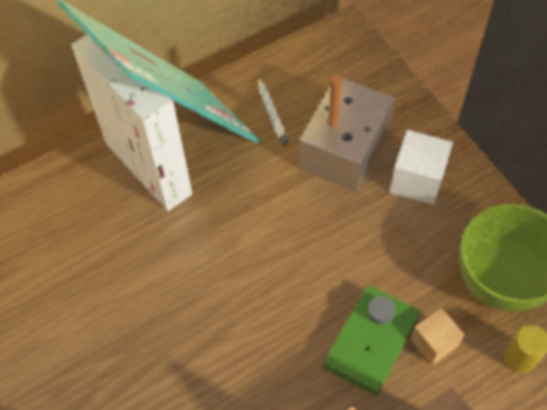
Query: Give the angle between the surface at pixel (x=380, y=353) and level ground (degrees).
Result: 1
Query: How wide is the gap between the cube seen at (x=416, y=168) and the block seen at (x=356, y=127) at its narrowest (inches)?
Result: 1
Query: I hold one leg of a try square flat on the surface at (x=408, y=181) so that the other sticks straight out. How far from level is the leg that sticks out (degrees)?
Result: 1
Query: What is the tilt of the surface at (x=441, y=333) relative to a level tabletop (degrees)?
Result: 1
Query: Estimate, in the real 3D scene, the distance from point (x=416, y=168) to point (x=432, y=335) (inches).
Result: 7
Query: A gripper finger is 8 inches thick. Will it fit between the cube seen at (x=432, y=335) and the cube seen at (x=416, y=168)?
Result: no
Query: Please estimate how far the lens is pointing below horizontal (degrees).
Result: 59
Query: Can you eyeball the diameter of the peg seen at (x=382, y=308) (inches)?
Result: 1
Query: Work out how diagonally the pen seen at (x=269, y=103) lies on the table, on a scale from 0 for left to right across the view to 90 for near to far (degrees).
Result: 71
